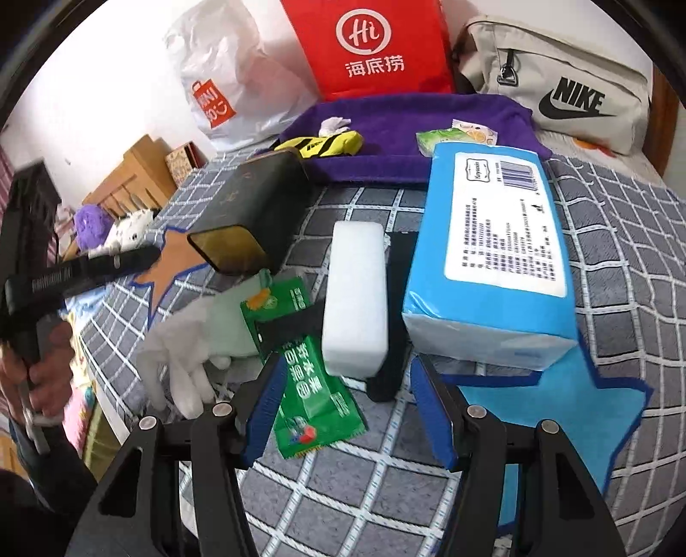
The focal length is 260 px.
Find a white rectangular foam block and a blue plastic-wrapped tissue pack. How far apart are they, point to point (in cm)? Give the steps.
White rectangular foam block: pixel (356, 310), depth ≈ 12.5 cm
Blue plastic-wrapped tissue pack: pixel (489, 294), depth ≈ 10.7 cm
Offset across the image ≈ 6.0 cm
Depth offset = 12.5 - 10.7 = 1.8 cm
Distance = √(offset across the image² + depth offset²) = √(6.0² + 1.8²) = 6.3 cm
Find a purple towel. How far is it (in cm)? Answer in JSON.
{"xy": [389, 121], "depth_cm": 33.9}
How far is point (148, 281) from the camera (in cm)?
29.7
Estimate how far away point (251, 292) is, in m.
0.208
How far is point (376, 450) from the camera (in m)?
0.133
